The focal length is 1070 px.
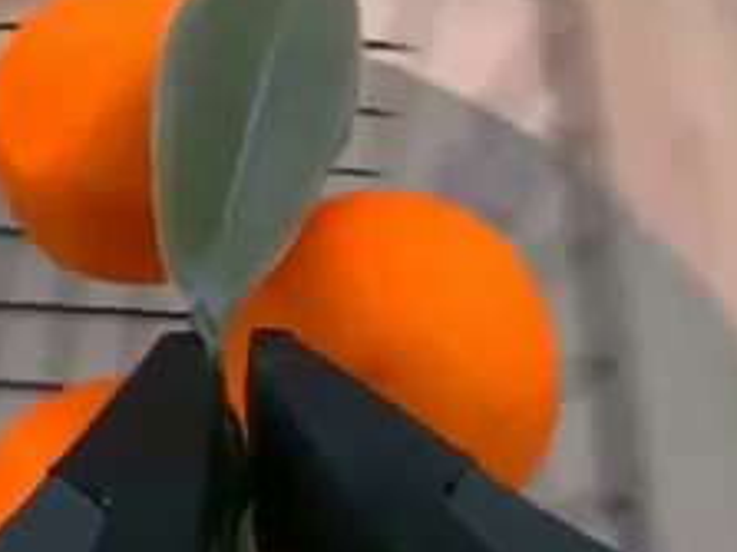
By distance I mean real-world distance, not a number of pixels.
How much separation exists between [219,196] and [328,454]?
3.4 centimetres

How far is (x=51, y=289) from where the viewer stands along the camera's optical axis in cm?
35.8

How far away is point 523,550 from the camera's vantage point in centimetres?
6.7

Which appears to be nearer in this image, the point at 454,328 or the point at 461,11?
the point at 454,328

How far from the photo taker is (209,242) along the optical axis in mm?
103

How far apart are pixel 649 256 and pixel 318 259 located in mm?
274

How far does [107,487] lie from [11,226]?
318 mm

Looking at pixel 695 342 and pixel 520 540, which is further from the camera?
pixel 695 342

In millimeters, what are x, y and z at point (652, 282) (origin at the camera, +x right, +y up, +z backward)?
(92, -1, -386)

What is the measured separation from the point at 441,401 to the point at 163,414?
57 mm

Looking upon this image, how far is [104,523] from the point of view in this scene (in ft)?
0.214

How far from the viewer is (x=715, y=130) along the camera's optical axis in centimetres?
41.9

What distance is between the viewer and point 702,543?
1.142ft

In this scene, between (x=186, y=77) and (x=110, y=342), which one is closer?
(x=186, y=77)

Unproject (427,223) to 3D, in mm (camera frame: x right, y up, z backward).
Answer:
(7, 7, -145)

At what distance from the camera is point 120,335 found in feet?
1.163

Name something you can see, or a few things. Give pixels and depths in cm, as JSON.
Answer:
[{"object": "green leaf", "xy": [256, 100], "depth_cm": 10.5}]

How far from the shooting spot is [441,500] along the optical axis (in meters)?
0.073
